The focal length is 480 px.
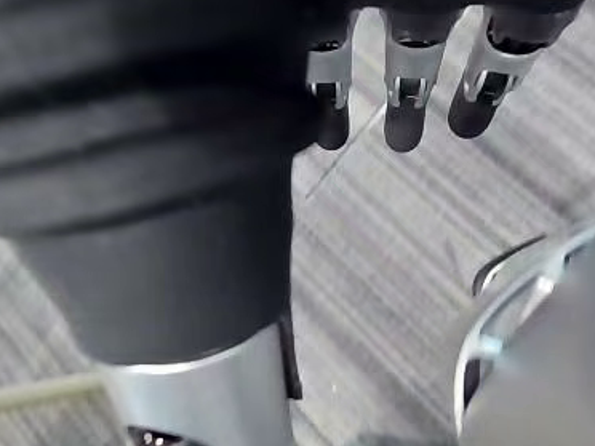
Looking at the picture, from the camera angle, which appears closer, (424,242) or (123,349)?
(123,349)

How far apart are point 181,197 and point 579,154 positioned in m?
0.577

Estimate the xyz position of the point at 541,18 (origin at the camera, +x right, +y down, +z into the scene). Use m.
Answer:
(0.059, -0.049, 0.117)

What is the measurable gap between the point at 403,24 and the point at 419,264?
46.5 cm

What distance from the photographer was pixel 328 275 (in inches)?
24.54

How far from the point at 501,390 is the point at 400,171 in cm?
49.6

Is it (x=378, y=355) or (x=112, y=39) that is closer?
(x=112, y=39)

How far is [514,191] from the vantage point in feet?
1.784

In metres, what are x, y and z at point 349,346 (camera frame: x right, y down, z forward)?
(0.066, 0.157, 0.600)

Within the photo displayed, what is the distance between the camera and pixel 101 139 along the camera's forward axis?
0.050 m

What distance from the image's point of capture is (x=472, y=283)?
0.548 m

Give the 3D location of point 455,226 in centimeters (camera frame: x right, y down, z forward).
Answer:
(18.8, 0.4, 56.5)

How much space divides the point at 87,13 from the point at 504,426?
4.88 inches

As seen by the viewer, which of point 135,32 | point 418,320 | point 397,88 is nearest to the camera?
point 135,32

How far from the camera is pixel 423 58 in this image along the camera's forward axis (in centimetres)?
16.3

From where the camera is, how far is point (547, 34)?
4.81 inches

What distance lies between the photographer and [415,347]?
1.856ft

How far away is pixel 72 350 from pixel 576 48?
0.818m

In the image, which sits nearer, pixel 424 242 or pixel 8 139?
pixel 8 139

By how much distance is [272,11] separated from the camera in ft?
0.168

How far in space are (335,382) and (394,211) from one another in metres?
0.231

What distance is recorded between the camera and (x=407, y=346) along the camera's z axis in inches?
22.43

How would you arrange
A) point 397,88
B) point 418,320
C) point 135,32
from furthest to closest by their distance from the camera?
point 418,320
point 397,88
point 135,32
